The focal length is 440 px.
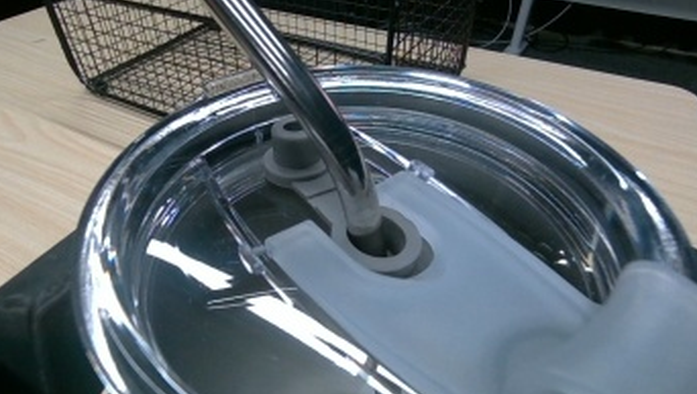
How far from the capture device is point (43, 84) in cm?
43.2

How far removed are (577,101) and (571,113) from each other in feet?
0.085

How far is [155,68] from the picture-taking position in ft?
1.487

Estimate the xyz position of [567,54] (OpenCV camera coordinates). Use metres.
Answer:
(0.931, -0.609, 1.934)

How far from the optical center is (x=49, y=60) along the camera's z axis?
47.4 centimetres

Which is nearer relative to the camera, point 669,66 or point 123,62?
point 123,62

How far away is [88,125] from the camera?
0.376 metres

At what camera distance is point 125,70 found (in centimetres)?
44.8

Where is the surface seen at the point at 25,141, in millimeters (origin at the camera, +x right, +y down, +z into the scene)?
(-274, -47, 357)

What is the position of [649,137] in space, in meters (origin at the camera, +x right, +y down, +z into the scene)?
(0.243, -0.048, 0.371)

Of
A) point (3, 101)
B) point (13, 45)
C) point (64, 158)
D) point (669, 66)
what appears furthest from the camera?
point (669, 66)

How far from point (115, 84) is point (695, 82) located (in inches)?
80.76

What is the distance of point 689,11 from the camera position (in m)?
1.592

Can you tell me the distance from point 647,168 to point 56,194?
0.434 metres

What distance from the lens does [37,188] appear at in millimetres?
312

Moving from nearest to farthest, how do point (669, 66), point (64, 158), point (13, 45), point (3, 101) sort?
point (64, 158)
point (3, 101)
point (13, 45)
point (669, 66)

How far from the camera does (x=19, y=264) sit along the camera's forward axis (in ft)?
0.849

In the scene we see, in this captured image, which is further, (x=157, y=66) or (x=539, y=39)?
(x=539, y=39)

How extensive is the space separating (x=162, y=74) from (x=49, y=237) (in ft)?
0.732

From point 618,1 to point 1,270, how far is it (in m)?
2.018

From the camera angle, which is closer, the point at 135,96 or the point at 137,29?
the point at 135,96

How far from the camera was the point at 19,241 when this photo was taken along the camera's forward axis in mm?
273

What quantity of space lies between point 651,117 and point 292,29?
0.385 m
